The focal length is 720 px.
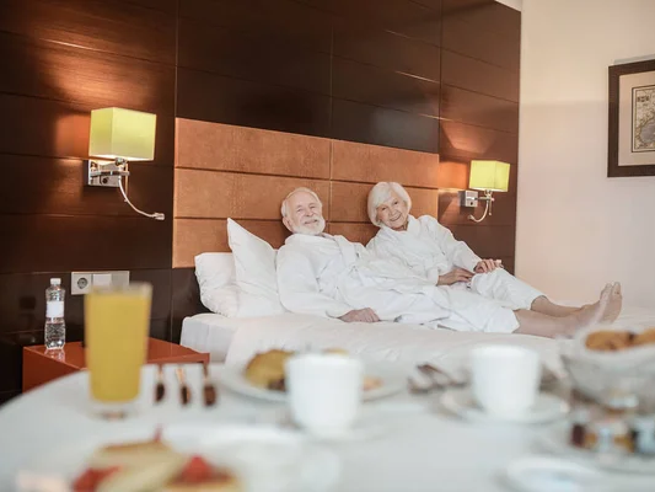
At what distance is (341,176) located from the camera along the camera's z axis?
162 inches

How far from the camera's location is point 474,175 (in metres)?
4.84

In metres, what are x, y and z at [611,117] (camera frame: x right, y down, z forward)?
(1.94, -0.88, 4.89)

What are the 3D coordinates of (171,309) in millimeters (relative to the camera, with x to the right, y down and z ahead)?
(-722, 293, 3357)

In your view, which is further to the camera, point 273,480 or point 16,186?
point 16,186

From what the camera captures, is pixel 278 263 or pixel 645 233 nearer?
pixel 278 263

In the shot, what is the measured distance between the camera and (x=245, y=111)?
11.9 ft

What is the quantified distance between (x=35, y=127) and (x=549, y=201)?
3.69 meters

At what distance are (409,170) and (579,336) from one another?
140 inches

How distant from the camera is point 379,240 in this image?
13.3 ft

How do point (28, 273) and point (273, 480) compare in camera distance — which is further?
point (28, 273)

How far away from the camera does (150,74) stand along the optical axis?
3.26 m

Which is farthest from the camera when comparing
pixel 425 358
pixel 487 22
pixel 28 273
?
pixel 487 22

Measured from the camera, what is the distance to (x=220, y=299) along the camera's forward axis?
3.30 m

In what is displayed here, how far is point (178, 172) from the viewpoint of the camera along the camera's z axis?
334cm

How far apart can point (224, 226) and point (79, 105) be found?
882 mm

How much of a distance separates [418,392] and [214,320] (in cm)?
222

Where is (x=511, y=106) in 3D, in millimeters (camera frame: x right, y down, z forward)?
(1385, -1048, 5391)

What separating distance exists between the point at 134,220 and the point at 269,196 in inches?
30.4

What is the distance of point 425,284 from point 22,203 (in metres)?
1.83

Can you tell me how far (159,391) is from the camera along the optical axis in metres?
1.04

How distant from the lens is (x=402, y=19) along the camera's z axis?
455 centimetres

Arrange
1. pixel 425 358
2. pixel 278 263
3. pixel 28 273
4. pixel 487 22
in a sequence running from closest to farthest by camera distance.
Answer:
pixel 425 358 < pixel 28 273 < pixel 278 263 < pixel 487 22
